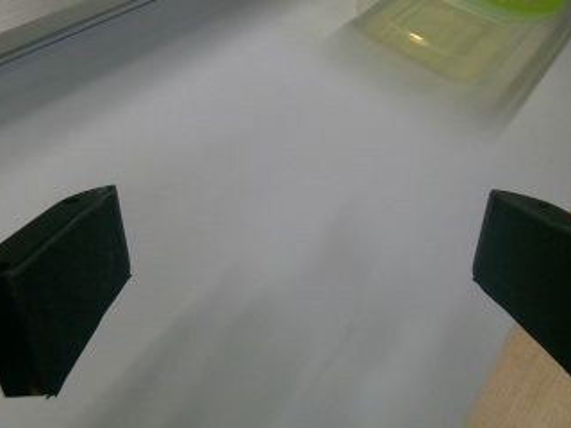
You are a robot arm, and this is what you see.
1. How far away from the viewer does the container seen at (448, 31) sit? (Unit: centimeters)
approximately 25.6 cm
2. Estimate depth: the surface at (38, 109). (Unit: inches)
approximately 6.9 in
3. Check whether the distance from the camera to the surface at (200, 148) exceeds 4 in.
yes
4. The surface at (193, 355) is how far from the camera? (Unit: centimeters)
approximately 12.7 cm
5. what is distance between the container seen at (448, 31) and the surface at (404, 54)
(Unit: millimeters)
approximately 47 mm
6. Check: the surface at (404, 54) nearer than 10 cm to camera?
no
